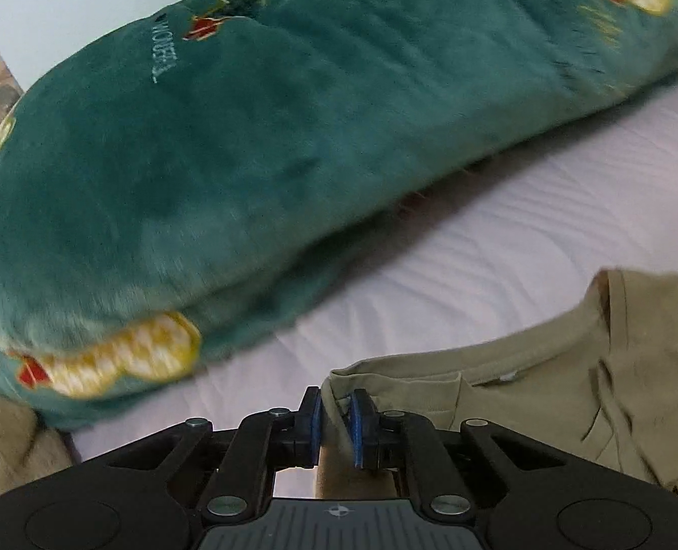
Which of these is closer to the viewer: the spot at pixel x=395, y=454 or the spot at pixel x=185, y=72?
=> The spot at pixel x=395, y=454.
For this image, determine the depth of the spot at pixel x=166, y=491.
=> Around 2.3 inches.
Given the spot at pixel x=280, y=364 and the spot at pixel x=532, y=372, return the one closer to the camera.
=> The spot at pixel x=532, y=372.
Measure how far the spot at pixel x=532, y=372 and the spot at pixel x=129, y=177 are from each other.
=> Around 11.5 inches.
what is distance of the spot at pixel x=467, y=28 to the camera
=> Around 10.2 inches.
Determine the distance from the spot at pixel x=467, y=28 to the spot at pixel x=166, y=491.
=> Around 13.8 inches.
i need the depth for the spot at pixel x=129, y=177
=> Around 9.5 inches.
